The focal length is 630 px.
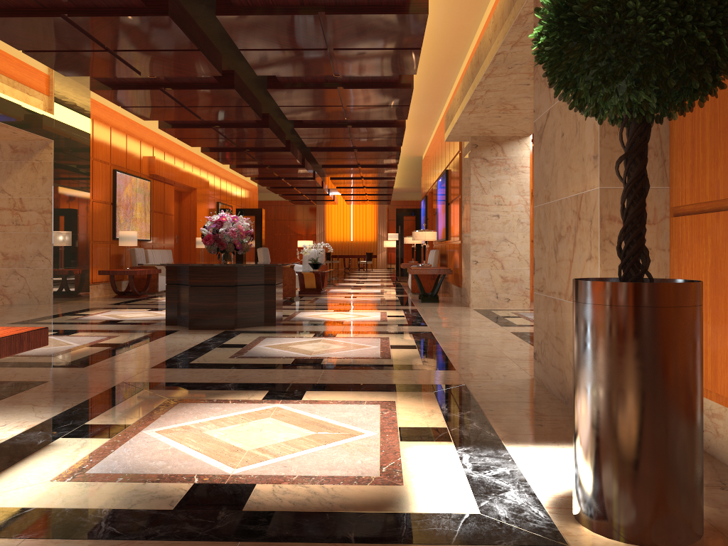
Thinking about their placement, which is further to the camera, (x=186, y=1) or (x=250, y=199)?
(x=250, y=199)

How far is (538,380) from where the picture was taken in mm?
4271

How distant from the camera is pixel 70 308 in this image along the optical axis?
32.1ft

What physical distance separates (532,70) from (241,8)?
3.02 meters

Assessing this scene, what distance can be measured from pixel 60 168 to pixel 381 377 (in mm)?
8574

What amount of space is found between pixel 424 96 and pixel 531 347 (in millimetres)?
8547

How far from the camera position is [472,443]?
9.44ft

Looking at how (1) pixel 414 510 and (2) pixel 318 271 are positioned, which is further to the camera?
(2) pixel 318 271

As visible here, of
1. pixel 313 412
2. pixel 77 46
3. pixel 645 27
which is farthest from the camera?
pixel 77 46

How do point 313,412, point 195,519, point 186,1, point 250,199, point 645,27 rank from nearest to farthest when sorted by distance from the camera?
point 645,27 < point 195,519 < point 313,412 < point 186,1 < point 250,199

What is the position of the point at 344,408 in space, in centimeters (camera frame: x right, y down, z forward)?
(-11, 90, 353)

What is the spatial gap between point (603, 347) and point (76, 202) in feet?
36.5

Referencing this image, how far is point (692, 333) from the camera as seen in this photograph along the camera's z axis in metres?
1.90

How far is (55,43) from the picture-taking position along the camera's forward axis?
287 inches

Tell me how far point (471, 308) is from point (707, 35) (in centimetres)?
833

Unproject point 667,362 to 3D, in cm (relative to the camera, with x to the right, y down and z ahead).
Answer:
(90, 34, 187)

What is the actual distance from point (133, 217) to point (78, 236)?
2.56 m

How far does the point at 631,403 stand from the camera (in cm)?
189

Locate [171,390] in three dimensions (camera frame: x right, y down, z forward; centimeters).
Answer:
(-121, 90, 397)

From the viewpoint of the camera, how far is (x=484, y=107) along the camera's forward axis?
8.08m

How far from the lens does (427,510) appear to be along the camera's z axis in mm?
2130

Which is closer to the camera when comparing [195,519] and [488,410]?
[195,519]

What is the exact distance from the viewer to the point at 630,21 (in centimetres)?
179
